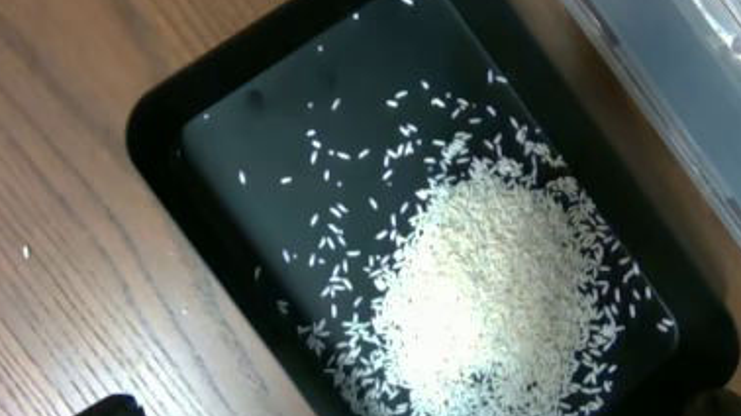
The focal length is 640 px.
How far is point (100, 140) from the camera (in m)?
0.313
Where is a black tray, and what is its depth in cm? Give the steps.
Position in the image: (314, 53)
Opposite edges: (280, 362), (600, 134)
Size in the image = √((600 − 280)² + (362 − 134)²) = 393 px
True size ≈ 20.0 cm
Distance from the camera = focal length × true size ÷ size in the image = 640 × 20.0 ÷ 393 = 32.6 cm
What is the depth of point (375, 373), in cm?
32.3
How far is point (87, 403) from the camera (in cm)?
30.5
